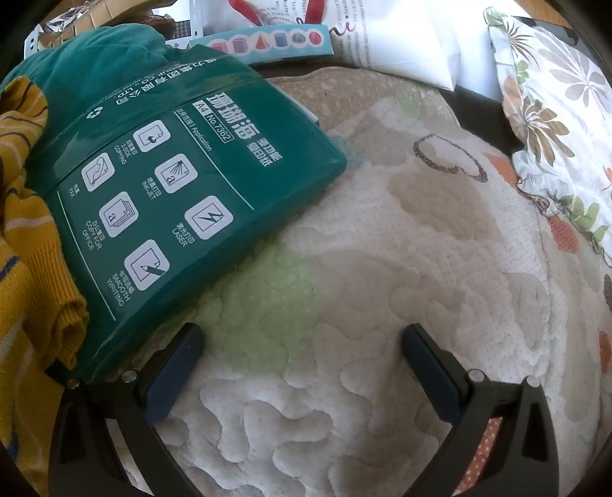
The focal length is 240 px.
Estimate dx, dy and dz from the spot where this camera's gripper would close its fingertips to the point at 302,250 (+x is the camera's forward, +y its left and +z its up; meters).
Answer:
(0.004, 0.000, 0.038)

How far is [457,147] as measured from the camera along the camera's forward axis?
25.3 centimetres

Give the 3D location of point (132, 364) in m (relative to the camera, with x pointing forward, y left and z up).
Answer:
(0.091, 0.091, -0.058)

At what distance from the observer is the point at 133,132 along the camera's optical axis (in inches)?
3.99

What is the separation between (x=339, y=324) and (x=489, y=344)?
97 mm

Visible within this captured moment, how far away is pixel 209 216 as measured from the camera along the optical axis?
112mm

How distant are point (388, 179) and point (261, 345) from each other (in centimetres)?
16.6

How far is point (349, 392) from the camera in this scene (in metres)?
0.088

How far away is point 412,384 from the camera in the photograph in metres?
0.090

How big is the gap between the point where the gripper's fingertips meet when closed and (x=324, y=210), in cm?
7.3

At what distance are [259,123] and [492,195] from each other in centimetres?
24.5

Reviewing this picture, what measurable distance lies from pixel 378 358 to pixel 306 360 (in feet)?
0.111

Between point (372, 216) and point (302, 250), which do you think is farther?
point (372, 216)

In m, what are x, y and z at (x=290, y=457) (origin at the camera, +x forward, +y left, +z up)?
(0.070, 0.005, -0.082)

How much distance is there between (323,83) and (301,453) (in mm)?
342

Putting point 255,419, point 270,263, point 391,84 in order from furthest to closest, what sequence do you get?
point 391,84, point 270,263, point 255,419

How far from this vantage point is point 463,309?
11.4 centimetres

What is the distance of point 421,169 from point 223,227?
7.73 inches

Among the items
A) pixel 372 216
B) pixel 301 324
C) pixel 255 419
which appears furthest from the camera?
pixel 372 216

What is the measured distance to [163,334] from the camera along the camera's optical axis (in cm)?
10.2

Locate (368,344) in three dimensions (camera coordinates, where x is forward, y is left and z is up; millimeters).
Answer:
(102, -31, -42)

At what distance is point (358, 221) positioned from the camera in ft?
0.498

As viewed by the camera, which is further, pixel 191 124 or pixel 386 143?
pixel 386 143

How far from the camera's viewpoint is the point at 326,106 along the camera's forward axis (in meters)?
0.229

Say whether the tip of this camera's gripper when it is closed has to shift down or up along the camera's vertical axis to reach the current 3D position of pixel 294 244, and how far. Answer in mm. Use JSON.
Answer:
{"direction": "up", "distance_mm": 42}

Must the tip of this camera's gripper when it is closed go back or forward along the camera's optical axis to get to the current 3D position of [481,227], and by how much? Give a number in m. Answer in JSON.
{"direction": "forward", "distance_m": 0.028}
